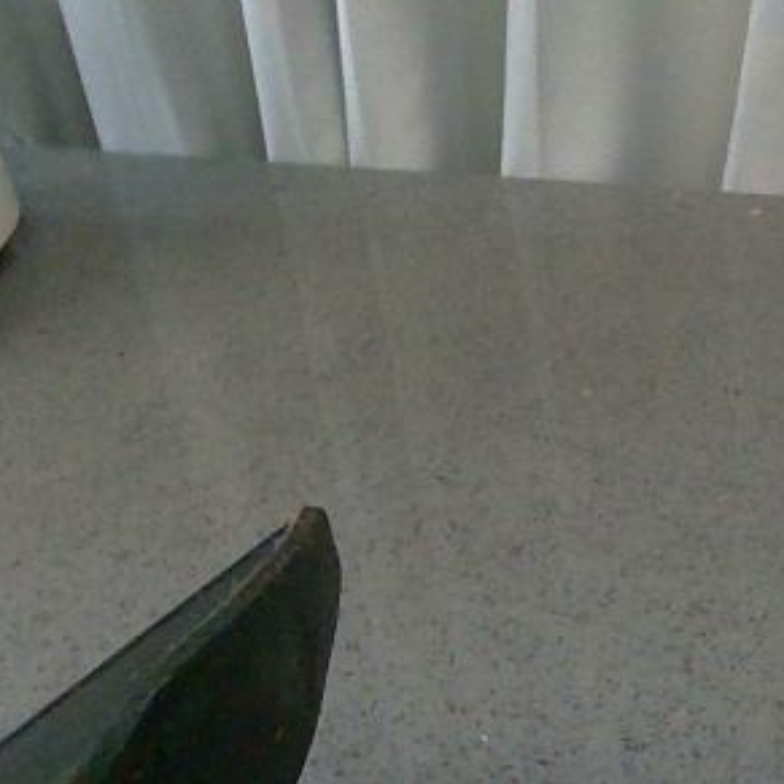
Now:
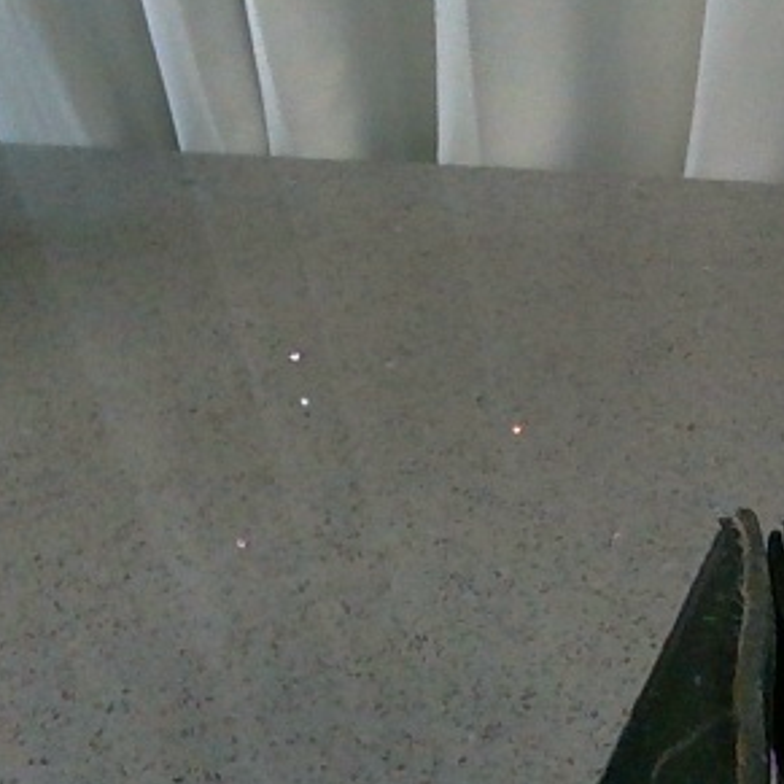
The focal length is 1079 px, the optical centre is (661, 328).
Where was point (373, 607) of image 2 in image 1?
[475, 524]
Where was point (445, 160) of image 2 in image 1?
[508, 172]
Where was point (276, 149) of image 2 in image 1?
[355, 161]
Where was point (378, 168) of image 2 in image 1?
[447, 178]
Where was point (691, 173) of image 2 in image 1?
[728, 188]
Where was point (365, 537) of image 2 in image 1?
[464, 471]
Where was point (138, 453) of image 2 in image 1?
[261, 405]
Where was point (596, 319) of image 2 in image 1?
[650, 305]
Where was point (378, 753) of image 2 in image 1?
[490, 630]
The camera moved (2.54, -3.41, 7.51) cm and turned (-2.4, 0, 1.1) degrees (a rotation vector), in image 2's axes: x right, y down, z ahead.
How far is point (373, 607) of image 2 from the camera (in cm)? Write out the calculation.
Same point in image 1: (475, 524)
Lens distortion: small
Without the rotation = (475, 524) rotated by (2.4, 0, -1.1) degrees = (480, 481)
Disparity in y = 481 - 607 = -126 px
Pixels from centre = 481 - 328 = 153 px
Depth = (focal length × move down - pixels from centre × move ahead) / disparity = (1079 × (-3.41) - 153 × 7.51) / (-126) = (-3679.39 - 1149.03) / (-126) = -4828.42 / (-126) = 38.3 cm
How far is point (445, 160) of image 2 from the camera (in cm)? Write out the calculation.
Same point in image 1: (508, 172)
Lens distortion: small
Without the rotation = (508, 172) rotated by (2.4, 0, -1.1) degrees = (504, 129)
Disparity in x = 504 - 445 = 59 px
Pixels from centre = 504 - 661 = -157 px
Depth = (focal length × move right - pixels from centre × move ahead) / disparity = (1079 × 2.54 - (-157) × 7.51) / 59 = (2740.66 - (-1179.07)) / 59 = 3919.73 / 59 = 66.4 cm
